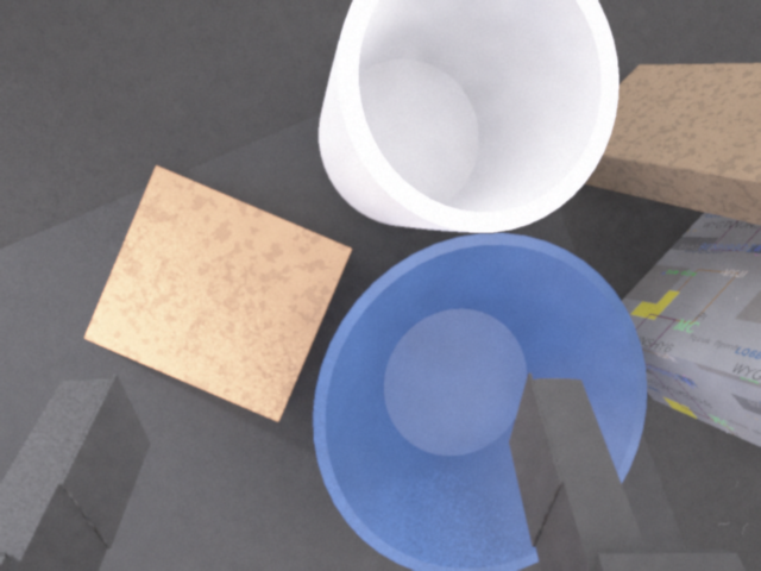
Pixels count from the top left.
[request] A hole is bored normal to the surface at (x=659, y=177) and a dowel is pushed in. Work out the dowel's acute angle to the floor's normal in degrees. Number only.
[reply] 90
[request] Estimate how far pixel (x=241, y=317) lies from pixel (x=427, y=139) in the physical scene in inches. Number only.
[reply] 4
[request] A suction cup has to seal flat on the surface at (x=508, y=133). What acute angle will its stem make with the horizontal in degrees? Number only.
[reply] 2
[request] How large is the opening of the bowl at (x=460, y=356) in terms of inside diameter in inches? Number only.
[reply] 4
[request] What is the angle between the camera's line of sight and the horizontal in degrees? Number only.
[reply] 77
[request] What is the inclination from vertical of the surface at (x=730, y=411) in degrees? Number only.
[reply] 0
